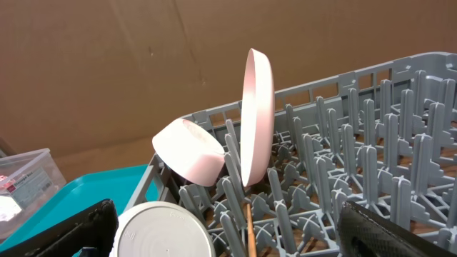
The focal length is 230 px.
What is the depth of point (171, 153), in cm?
31.1
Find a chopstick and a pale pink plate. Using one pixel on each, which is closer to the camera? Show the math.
Chopstick: pixel (251, 235), depth ~ 26.5 cm
Pale pink plate: pixel (258, 111), depth ~ 23.3 cm
Compare the depths: 23.3 < 26.5
Closer to the camera: pale pink plate
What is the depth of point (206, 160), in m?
0.320
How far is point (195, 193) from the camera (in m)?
0.357
